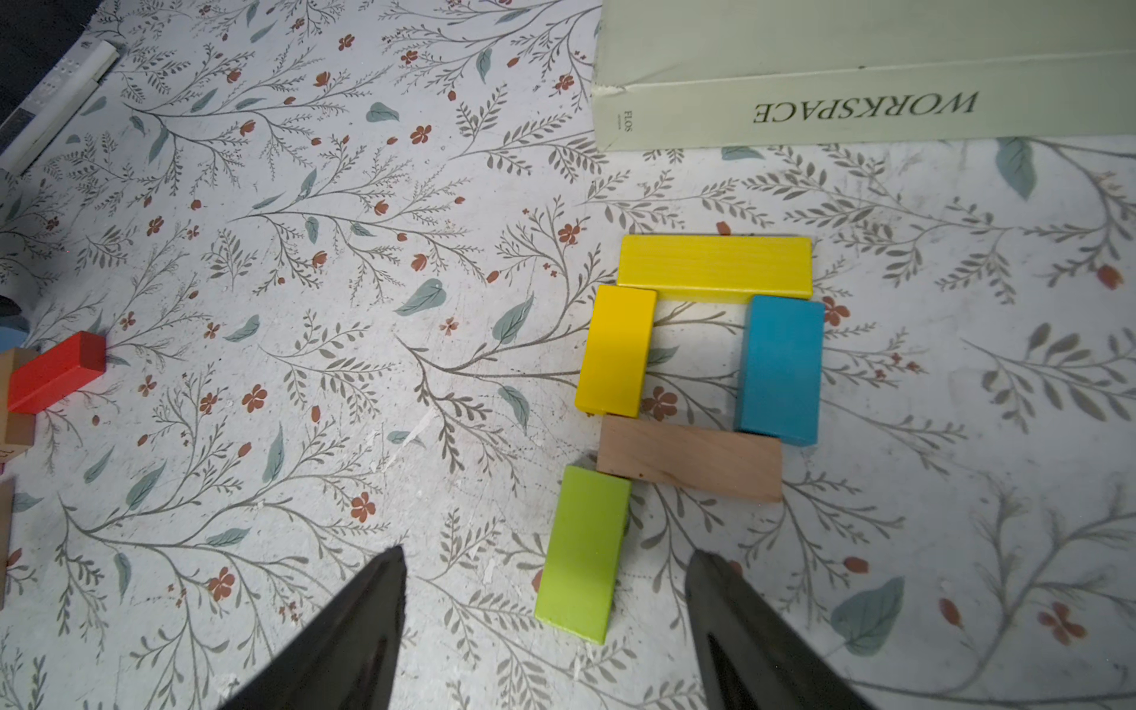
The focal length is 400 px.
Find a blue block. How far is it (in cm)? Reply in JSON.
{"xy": [780, 368], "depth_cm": 17.6}
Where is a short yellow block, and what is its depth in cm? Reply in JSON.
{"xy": [614, 351], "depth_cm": 19.4}
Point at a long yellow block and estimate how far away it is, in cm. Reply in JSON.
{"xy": [713, 267], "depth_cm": 19.7}
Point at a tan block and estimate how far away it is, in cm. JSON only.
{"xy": [688, 457], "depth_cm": 17.3}
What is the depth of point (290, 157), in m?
0.31
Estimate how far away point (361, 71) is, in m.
0.33
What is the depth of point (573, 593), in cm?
16.6
